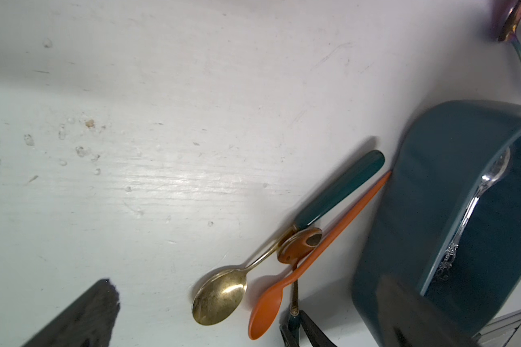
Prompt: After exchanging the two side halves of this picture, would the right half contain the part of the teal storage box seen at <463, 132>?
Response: No

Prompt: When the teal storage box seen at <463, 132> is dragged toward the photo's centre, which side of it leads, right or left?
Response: Left

